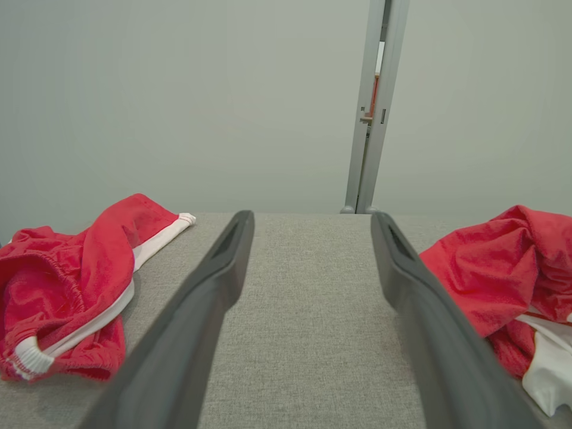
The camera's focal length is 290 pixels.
Under 50 cm from the camera, the spot at pixel (379, 74)?

no

Under 100 cm from the camera, the spot at pixel (404, 41)?

yes

Under 100 cm from the camera, the spot at pixel (339, 15)?

yes

Under 20 cm from the camera, the spot at pixel (463, 285)?

no

Under 100 cm from the camera, the spot at pixel (491, 89)?

yes

